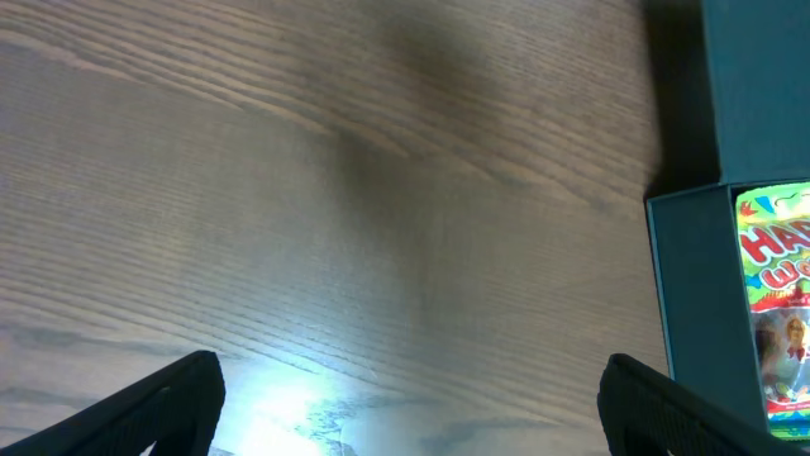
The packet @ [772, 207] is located 0.367 m from the end effector's fingertips.
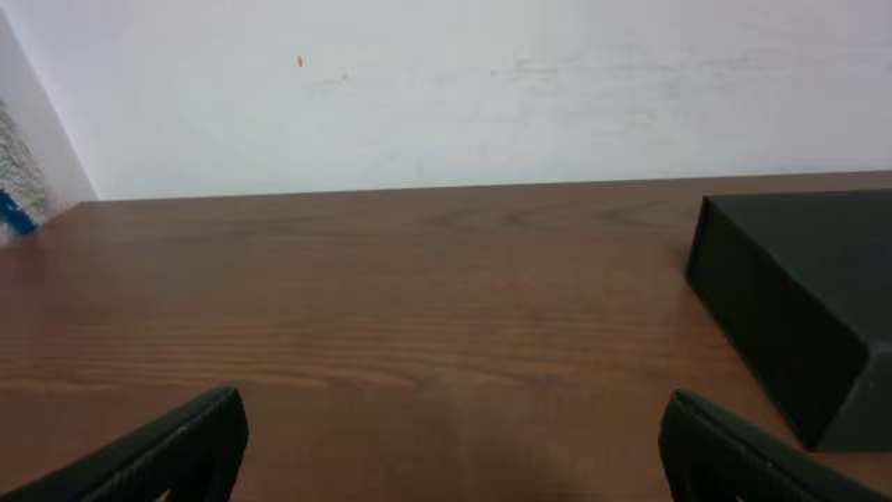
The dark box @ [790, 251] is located 0.300 m from the end effector's fingertips.
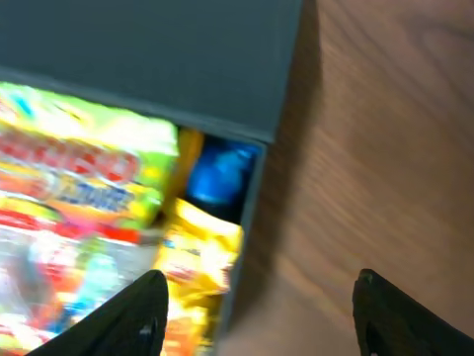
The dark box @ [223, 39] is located 0.190 m from the end effector's fingertips.
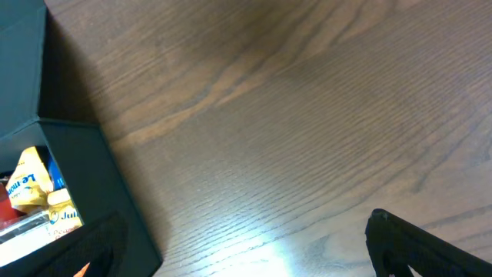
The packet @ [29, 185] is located 0.273 m from the end effector's fingertips.
